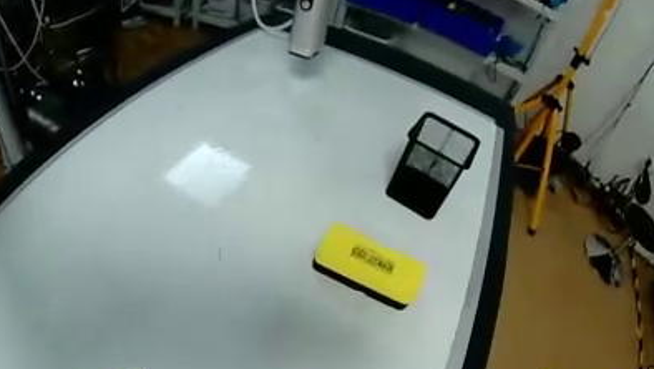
To pick up the yellow eraser @ (x=349, y=258), how wide is it across?
[A] 5.2 cm
[B] 15.6 cm
[C] 9.0 cm

[A]

The yellow eraser @ (x=349, y=258), length end to end?
[A] 5.3 cm
[B] 10.9 cm

[B]

If I'm looking through this camera, how far away is the yellow eraser @ (x=349, y=258)?
[A] 19.3 cm
[B] 34.5 cm

[B]

